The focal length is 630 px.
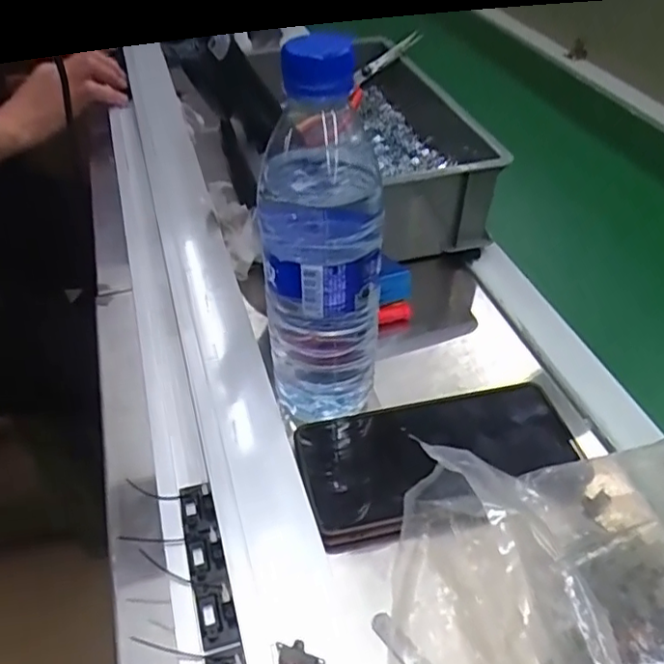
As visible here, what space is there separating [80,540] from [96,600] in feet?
0.51

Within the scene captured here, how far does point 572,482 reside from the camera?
32.9cm

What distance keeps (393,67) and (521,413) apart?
46.1 cm

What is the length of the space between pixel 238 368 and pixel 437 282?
21.6 cm

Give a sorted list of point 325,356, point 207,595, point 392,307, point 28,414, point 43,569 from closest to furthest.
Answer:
point 207,595
point 325,356
point 392,307
point 28,414
point 43,569

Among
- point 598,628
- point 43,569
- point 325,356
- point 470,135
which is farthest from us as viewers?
point 43,569

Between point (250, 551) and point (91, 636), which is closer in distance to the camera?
point (250, 551)

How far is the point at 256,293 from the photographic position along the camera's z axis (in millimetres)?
517

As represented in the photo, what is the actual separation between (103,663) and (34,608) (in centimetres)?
18.5

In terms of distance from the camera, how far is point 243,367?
24.58 inches

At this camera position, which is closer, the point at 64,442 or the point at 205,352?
the point at 205,352

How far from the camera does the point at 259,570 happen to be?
28.95 inches

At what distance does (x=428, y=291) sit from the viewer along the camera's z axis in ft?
1.81

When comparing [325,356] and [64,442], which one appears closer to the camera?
[325,356]

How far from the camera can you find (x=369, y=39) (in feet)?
2.21

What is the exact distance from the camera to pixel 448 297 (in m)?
0.56

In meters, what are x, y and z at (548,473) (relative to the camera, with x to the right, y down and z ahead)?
(0.114, 0.075, 0.331)

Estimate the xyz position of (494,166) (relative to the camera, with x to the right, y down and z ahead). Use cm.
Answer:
(12.9, -13.1, 49.6)

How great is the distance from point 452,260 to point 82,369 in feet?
3.08

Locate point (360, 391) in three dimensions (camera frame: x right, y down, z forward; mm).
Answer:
(18, 38, 401)

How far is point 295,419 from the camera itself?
0.42m

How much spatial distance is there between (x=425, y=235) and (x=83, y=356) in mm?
899

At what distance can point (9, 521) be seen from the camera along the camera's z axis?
115.6cm
